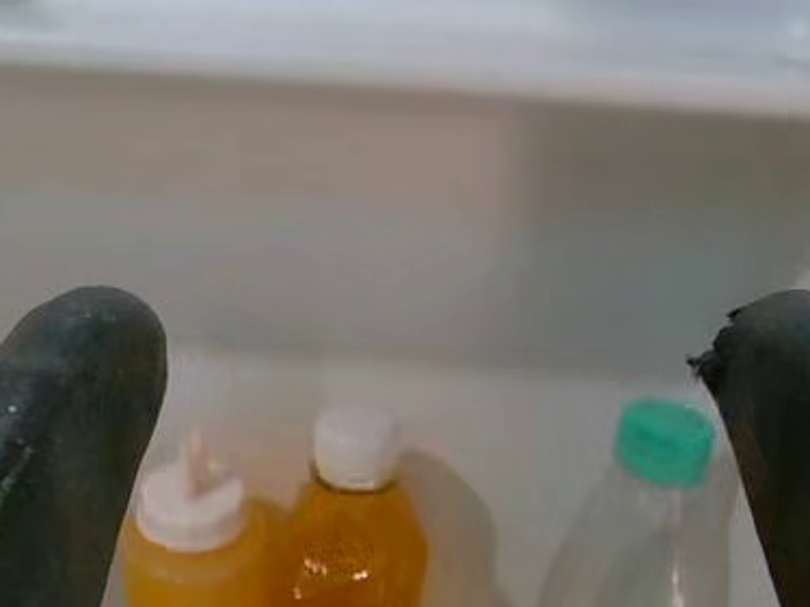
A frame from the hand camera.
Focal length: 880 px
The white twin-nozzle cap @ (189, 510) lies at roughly 28.9 centimetres from the camera.
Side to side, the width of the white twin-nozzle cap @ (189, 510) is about 3.4 centimetres.
